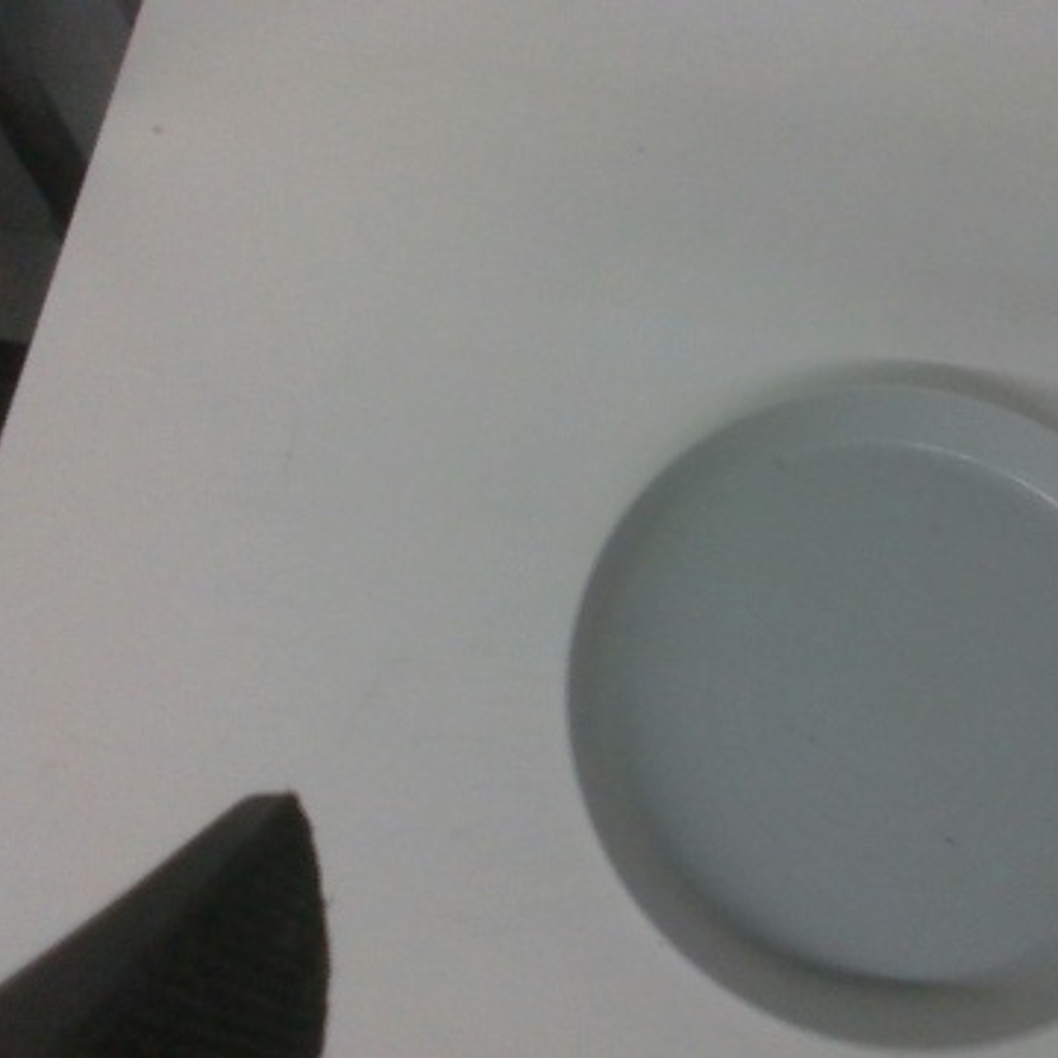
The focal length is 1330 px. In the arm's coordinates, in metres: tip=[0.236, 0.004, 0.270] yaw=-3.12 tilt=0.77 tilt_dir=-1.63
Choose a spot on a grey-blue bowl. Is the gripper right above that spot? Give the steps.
Grey-blue bowl: at (889, 692)
Spot straight below the gripper: (670, 999)
Error right in the image: about 0.064 m
Error up in the image: about 0.079 m
Image right, in the arm's axes = (cos(yaw), sin(yaw)) = (cos(-3.12), sin(-3.12)) = (-1.000, -0.022)
Image up, in the arm's axes = (-sin(yaw), cos(yaw)) = (0.022, -1.000)
Move = error right * image right + error up * image up = 0.064 * (-1.000, -0.022) + 0.079 * (0.022, -1.000) = (-0.062, -0.080) m
New position = tip + move = (0.236, 0.004) + (-0.062, -0.080) = (0.174, -0.076) m
Length of the move = sqrt((-0.062)^2 + (-0.080)^2) = 0.101 m
Lined up (within 0.02 m)? 0.101 >= 0.02, so no
